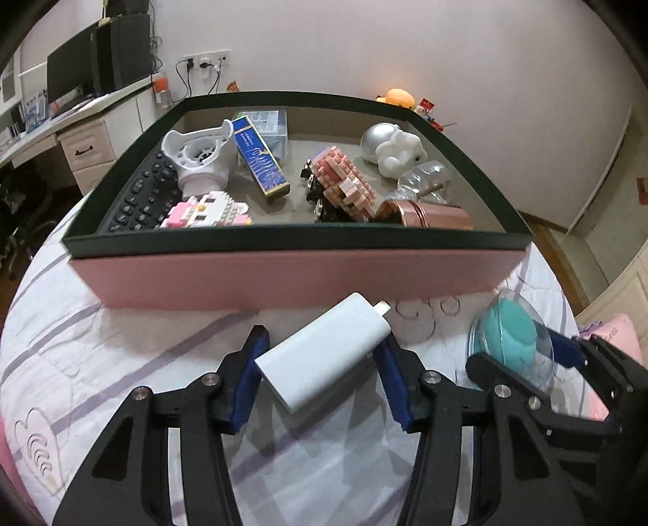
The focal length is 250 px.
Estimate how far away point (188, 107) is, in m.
0.22
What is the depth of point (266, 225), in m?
0.09
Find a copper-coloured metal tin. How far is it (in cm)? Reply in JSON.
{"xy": [429, 212], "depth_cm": 12.6}
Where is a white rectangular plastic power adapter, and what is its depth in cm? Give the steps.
Pixel: (324, 352)
Opposite edges: (307, 324), (343, 375)
Span in the image = √((343 - 307)² + (375 - 324)²) = 62 px
Real span ≈ 2.2 cm
Distance = focal length · real span / span in the image = 250 · 2.2 / 62 = 8.9 cm
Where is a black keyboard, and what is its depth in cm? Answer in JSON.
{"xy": [138, 198], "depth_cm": 13.2}
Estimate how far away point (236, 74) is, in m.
0.90
